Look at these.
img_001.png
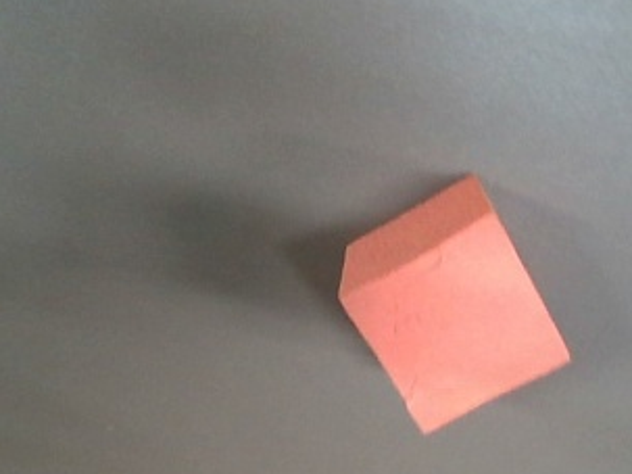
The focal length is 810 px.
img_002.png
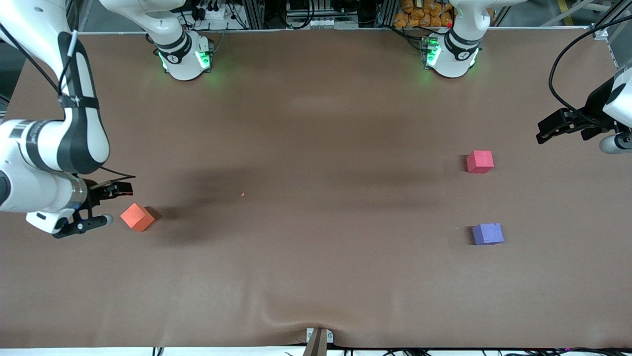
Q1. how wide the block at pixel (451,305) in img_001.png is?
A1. 2.3 inches

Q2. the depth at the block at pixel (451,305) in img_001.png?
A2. 10.8 inches

